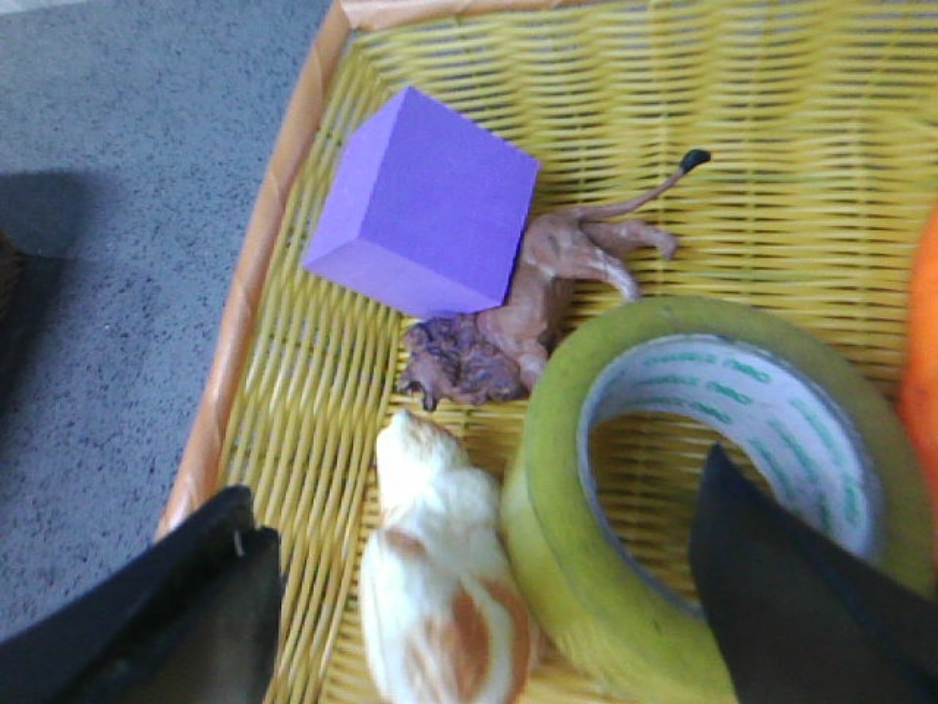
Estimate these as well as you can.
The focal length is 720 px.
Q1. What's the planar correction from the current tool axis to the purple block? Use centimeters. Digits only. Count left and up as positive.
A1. (1.7, 2.4)

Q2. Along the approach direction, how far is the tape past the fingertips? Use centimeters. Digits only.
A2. 10.5

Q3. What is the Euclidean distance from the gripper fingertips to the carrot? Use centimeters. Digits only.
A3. 17.2

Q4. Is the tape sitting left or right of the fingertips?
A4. right

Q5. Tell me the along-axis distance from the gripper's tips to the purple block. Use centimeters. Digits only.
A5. 14.6

